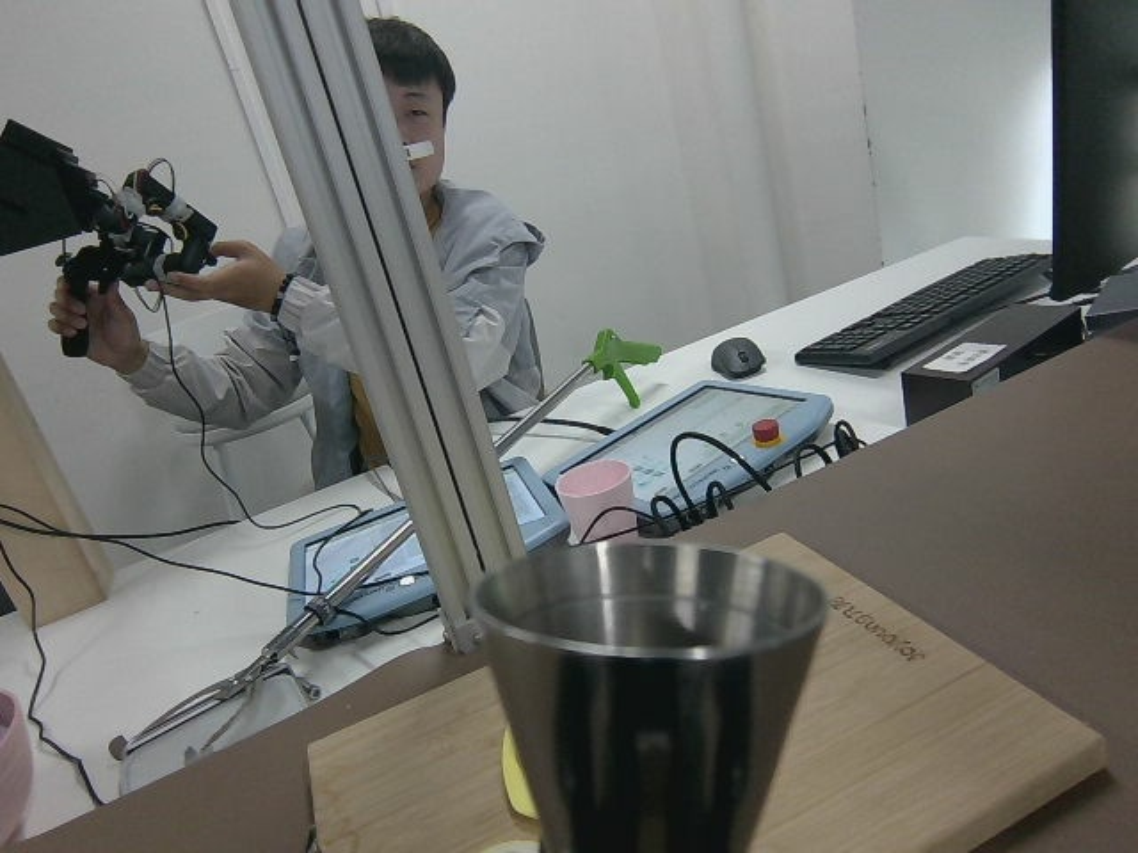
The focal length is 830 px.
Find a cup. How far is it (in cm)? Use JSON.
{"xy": [649, 665], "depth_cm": 13.8}
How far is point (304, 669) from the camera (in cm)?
75.5
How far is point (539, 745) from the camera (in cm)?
15.2
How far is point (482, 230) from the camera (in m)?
1.26
